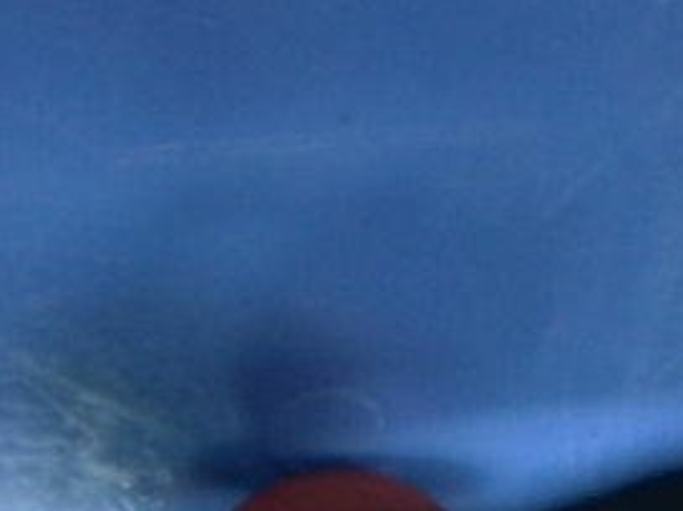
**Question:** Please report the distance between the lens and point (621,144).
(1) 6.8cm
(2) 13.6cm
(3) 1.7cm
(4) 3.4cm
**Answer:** 2

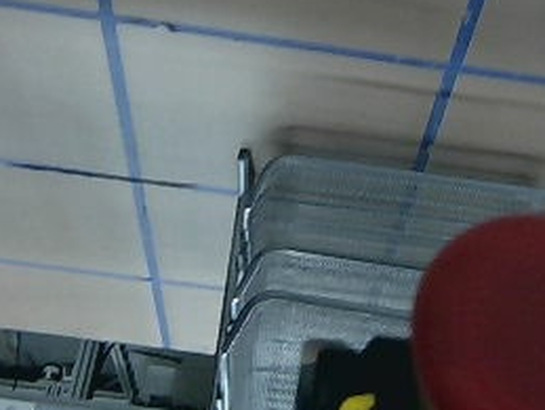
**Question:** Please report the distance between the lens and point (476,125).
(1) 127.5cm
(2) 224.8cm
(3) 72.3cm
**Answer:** 3

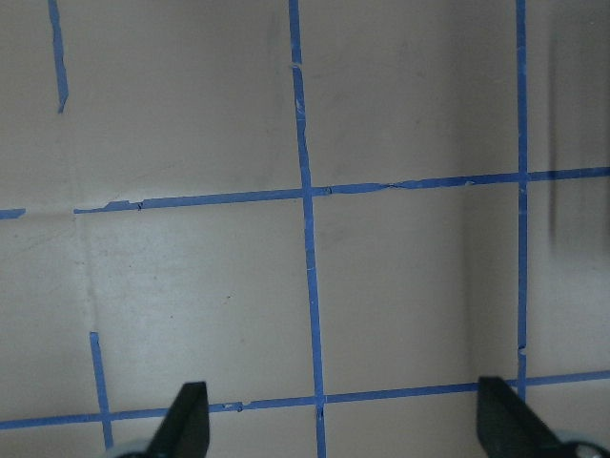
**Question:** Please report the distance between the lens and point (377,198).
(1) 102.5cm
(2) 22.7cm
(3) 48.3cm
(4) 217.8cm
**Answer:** 3

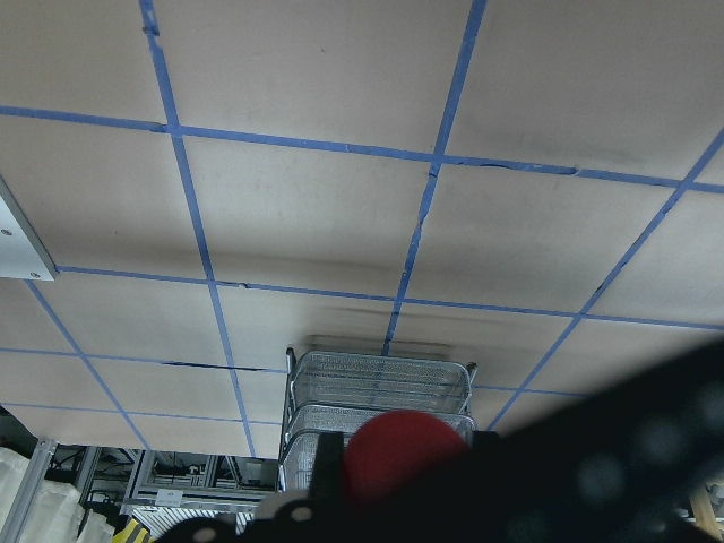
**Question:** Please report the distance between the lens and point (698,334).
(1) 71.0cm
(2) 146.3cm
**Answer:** 1

